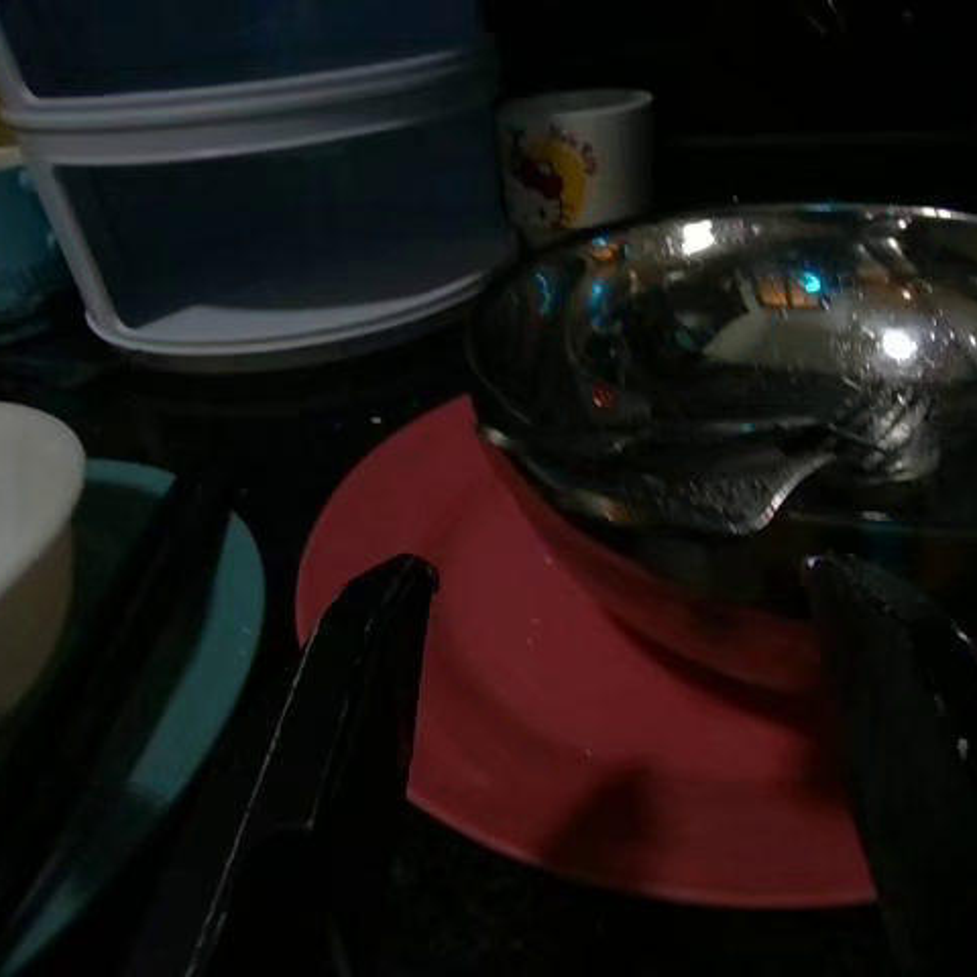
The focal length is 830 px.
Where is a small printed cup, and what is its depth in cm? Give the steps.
Position in the image: (575, 147)
Edges: (504, 171), (651, 162)
Size in the image = √((651 - 504)² + (171 - 162)²) = 147 px
True size ≈ 7.9 cm
Distance from the camera = focal length · true size / size in the image = 830 · 7.9 / 147 = 44.6 cm
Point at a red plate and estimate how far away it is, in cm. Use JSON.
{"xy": [597, 762], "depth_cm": 17.0}
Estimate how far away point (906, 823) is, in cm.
7.8
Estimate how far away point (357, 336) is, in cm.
37.6
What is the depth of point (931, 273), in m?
0.22
